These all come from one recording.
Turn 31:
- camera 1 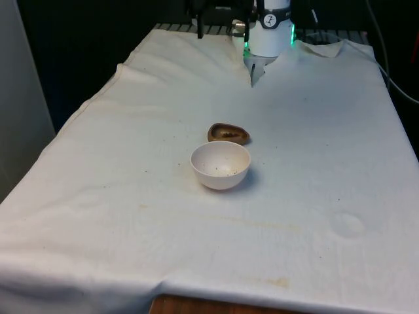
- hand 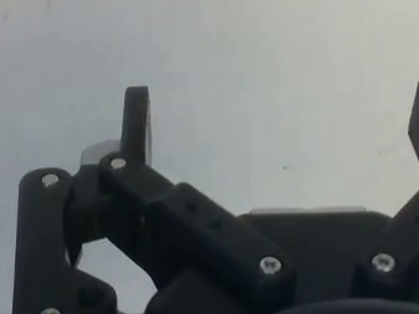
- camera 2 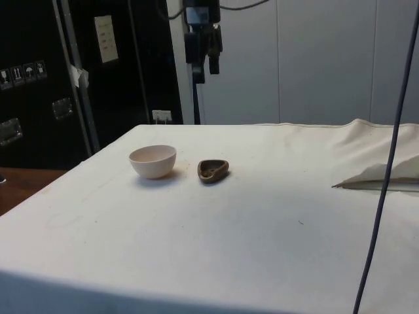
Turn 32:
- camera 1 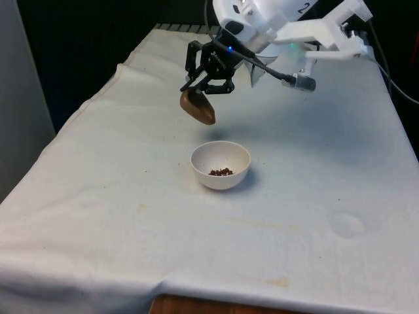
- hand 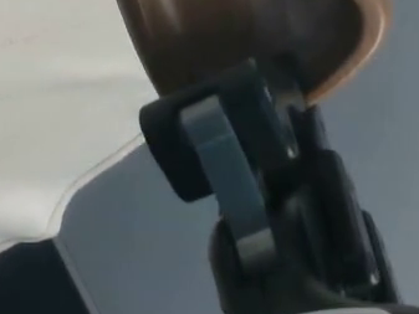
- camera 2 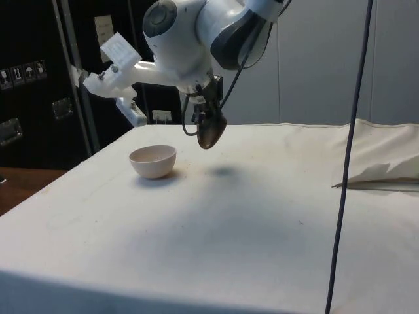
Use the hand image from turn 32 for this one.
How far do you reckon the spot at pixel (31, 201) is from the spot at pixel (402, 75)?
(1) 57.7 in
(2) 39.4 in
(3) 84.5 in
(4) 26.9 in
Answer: 4
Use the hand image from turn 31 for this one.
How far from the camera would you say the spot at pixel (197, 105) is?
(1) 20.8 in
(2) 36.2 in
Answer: 1
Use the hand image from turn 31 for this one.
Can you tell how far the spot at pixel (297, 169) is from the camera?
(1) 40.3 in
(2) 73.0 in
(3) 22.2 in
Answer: 3
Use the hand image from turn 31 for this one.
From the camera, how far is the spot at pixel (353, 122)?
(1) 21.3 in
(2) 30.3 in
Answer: 1
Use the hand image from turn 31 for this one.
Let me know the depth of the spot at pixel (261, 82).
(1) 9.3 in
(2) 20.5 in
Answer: 2
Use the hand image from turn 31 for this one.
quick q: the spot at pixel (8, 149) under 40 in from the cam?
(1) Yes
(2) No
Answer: 1
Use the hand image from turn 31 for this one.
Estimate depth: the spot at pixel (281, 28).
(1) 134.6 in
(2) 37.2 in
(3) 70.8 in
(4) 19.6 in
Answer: 4
